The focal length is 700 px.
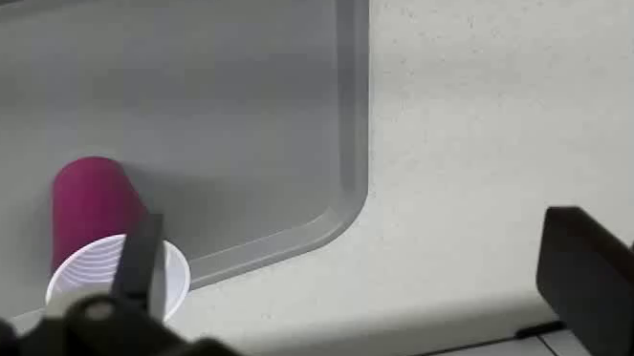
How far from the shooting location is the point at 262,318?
691mm

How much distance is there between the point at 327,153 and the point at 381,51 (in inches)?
3.83

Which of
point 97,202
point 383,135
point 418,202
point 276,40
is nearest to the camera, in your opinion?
point 97,202

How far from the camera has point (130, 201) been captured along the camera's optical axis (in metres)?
0.464

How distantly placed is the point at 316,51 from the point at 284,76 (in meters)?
0.031

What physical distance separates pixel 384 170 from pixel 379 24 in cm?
14.7

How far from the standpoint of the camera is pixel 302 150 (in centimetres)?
59.0

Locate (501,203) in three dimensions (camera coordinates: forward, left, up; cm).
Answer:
(74.1, -18.4, -2.6)

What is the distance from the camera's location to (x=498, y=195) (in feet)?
2.399

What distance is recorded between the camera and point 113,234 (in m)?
0.408

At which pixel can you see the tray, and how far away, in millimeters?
(215, 63), 509 millimeters

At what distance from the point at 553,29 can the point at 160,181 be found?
363mm

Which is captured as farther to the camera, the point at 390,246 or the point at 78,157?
the point at 390,246

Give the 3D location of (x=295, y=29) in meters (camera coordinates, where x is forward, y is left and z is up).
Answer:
(0.522, 0.016, 0.112)

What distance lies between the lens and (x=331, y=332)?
0.749 meters

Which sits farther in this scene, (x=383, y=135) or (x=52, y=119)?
(x=383, y=135)

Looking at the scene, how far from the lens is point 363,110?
0.577 m

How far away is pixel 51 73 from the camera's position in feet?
1.498
